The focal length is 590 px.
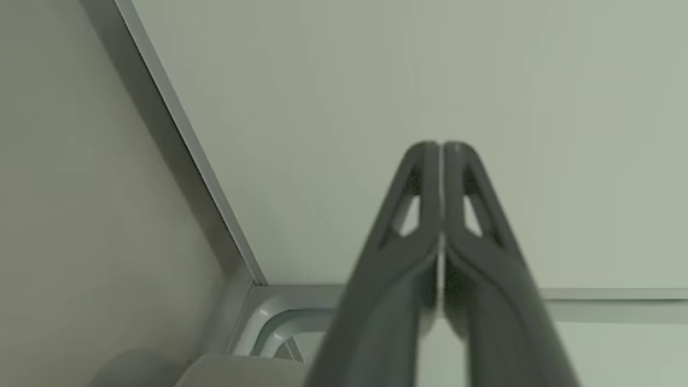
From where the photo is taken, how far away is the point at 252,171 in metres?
0.789

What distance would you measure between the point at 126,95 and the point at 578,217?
1.952 ft

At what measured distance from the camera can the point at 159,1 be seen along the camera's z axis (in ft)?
2.115

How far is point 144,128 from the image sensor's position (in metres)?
0.810

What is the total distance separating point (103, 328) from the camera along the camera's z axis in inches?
29.30

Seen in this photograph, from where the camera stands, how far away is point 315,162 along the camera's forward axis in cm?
75.4

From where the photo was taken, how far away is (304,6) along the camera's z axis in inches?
23.92

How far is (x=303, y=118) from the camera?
71.1 cm

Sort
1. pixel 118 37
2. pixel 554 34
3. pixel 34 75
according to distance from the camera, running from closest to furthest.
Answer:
1. pixel 554 34
2. pixel 34 75
3. pixel 118 37

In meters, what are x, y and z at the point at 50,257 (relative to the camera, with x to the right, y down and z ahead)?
(-0.304, 0.065, 0.668)

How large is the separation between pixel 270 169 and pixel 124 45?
24.3 cm

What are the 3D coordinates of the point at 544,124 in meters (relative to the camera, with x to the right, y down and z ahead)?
(0.228, -0.077, 0.640)

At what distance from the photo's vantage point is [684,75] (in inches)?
21.81

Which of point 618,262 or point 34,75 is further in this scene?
point 618,262

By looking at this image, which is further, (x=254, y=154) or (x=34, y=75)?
(x=254, y=154)

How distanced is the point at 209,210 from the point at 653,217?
0.642 meters

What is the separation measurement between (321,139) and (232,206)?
18.9cm

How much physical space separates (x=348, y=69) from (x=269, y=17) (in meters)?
0.100

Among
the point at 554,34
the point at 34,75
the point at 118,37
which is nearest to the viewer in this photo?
the point at 554,34

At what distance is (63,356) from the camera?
27.05 inches

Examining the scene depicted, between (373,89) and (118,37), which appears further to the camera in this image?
(118,37)

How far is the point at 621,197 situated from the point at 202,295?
0.621 meters

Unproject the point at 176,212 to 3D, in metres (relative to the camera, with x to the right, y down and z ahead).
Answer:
(-0.233, 0.025, 0.884)
